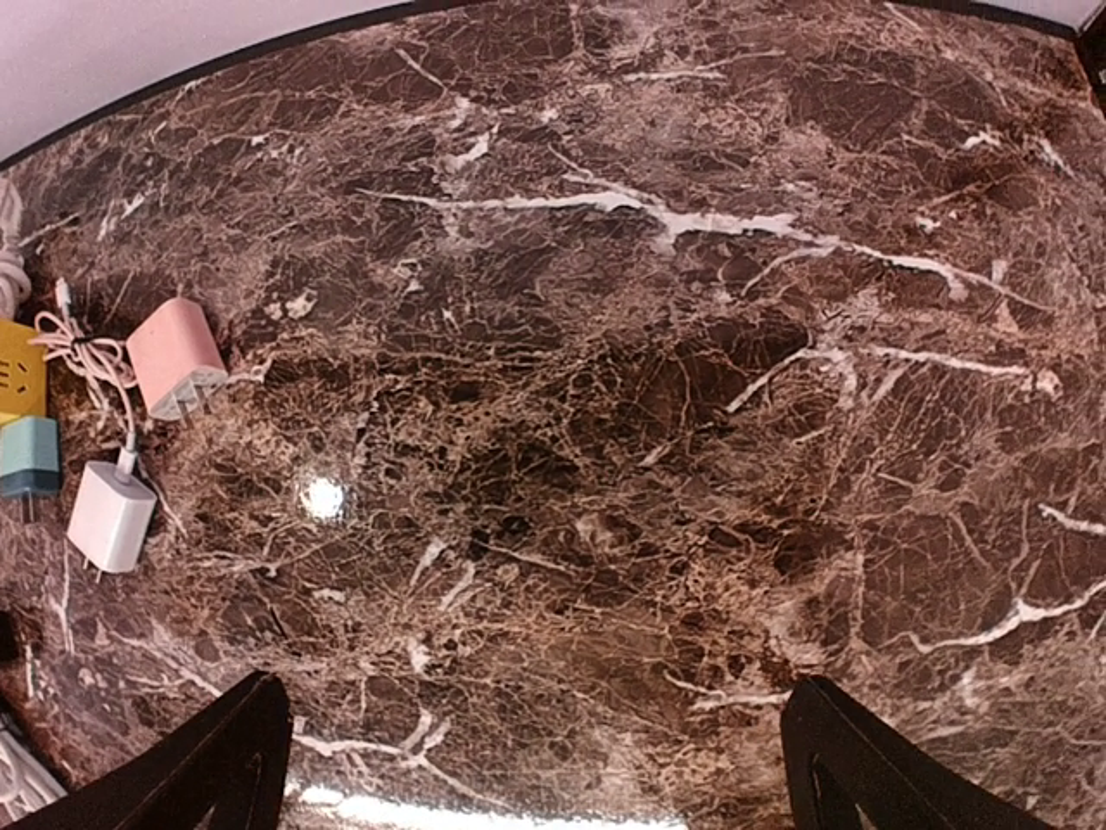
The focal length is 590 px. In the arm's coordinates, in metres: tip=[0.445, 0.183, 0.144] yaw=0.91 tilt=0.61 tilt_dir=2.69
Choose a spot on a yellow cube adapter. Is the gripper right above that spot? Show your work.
Yellow cube adapter: pixel (21, 358)
Going straight down, the gripper lands at: (588, 601)
Gap right in the picture: about -0.328 m
Gap up in the picture: about 0.112 m
Picture right, in the arm's axes = (cos(yaw), sin(yaw)) = (cos(0.91), sin(0.91)) = (0.614, 0.790)
Picture up, in the arm's axes = (-sin(yaw), cos(yaw)) = (-0.790, 0.614)
Move = gap right * picture right + gap up * picture up = -0.328 * (0.614, 0.790) + 0.112 * (-0.790, 0.614) = (-0.290, -0.190) m
New position = tip + move = (0.445, 0.183) + (-0.290, -0.190) = (0.155, -0.007) m
Length of the move = sqrt((-0.290)^2 + (-0.190)^2) = 0.347 m
Lined up (within 0.02 m)? 0.347 >= 0.02, so no
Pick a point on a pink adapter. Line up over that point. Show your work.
Pink adapter: pixel (175, 353)
Going straight down, the gripper lands at: (588, 601)
Gap right in the picture: about -0.182 m
Gap up in the picture: about 0.102 m
Picture right, in the arm's axes = (cos(yaw), sin(yaw)) = (cos(0.91), sin(0.91)) = (0.614, 0.790)
Picture up, in the arm's axes = (-sin(yaw), cos(yaw)) = (-0.790, 0.614)
Move = gap right * picture right + gap up * picture up = -0.182 * (0.614, 0.790) + 0.102 * (-0.790, 0.614) = (-0.192, -0.081) m
New position = tip + move = (0.445, 0.183) + (-0.192, -0.081) = (0.253, 0.102) m
Length of the move = sqrt((-0.192)^2 + (-0.081)^2) = 0.208 m
Lined up to begin with (within 0.02 m)? 0.208 >= 0.02, so no
